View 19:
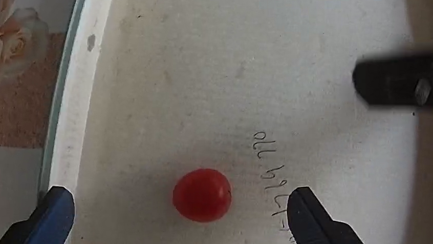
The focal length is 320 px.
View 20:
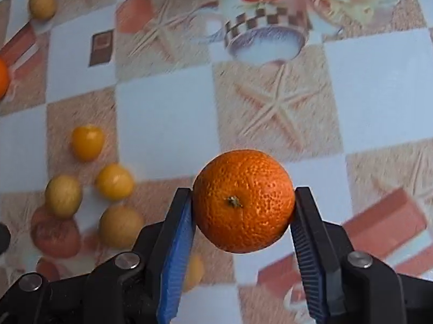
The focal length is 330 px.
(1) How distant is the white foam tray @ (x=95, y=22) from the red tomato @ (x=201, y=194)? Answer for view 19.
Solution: Looks like 93 millimetres.
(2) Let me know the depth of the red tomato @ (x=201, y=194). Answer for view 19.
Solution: About 127 millimetres from the camera.
